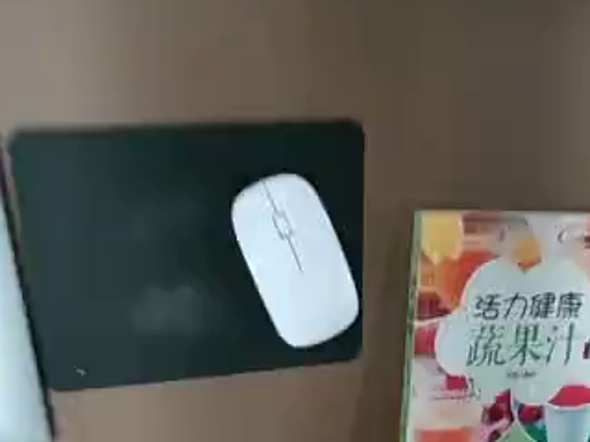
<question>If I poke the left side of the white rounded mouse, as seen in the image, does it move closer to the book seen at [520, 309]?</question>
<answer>yes</answer>
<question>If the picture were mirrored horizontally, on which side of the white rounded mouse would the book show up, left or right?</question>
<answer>left</answer>
